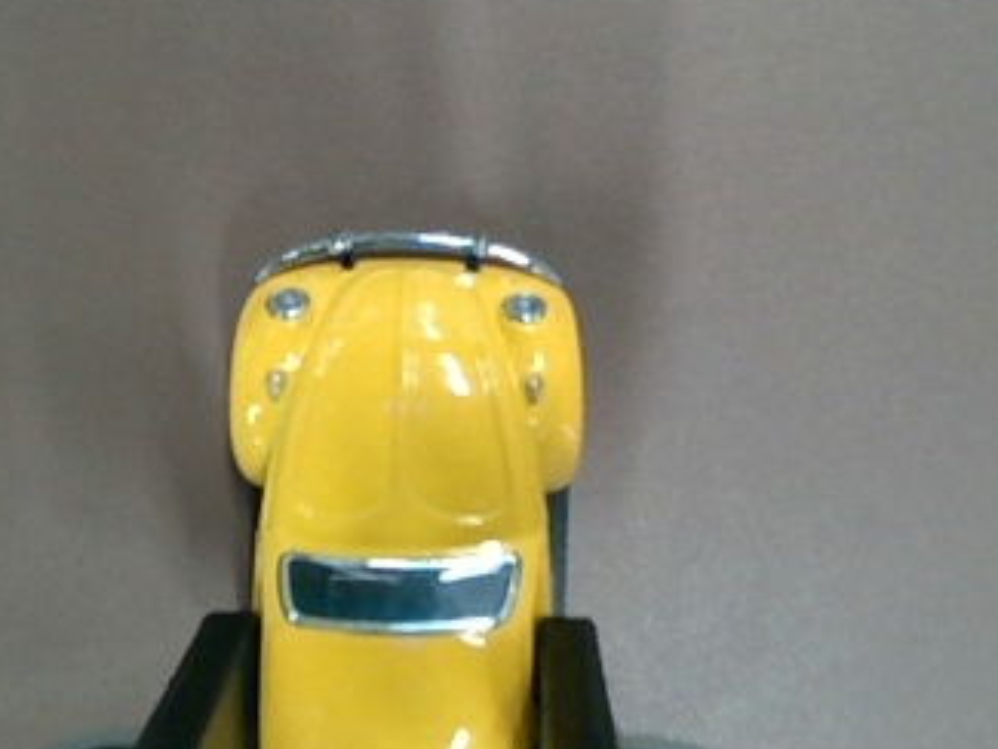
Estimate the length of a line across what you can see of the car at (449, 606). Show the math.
True size ≈ 3.7 cm
Endpoints: (256, 606), (554, 606)
Size in pixels = 554 − 256 = 298 px
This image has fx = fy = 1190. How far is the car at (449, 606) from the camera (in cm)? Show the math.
Depth = focal length × true size / size in pixels = 1190 × 3.7 / 298 = 14.8 cm
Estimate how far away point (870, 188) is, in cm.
16.9
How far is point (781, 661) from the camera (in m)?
0.179
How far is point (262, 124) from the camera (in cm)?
16.4
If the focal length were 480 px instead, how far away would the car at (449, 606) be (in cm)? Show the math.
Depth = focal length × true size / size in pixels = 480 × 3.7 / 298 = 6.0 cm
